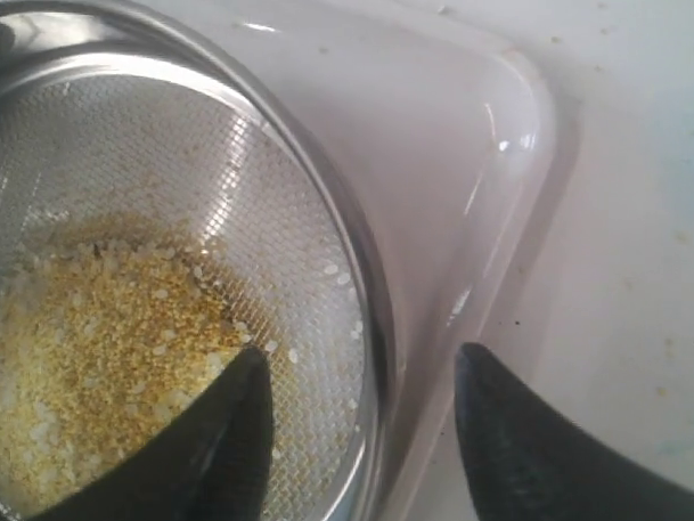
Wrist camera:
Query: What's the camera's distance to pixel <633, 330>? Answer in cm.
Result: 16.6 cm
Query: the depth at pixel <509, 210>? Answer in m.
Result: 0.170 m
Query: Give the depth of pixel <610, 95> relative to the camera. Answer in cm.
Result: 16.5 cm
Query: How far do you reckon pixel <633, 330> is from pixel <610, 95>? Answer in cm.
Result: 6.9 cm
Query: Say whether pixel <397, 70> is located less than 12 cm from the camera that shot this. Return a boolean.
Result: false
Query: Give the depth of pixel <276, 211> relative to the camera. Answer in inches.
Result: 7.2 in
